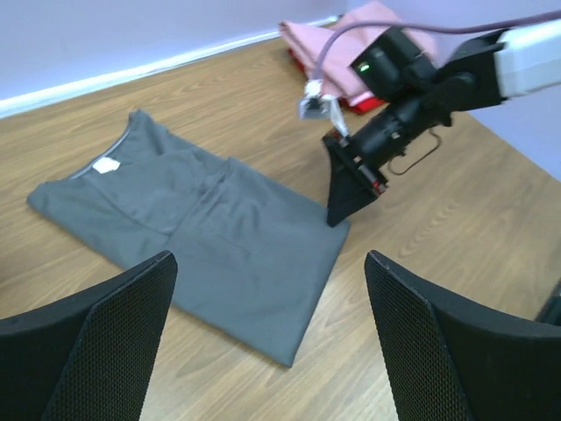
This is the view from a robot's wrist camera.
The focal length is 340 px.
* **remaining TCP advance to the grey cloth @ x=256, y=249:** 0.178 m
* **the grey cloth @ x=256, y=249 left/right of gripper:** left
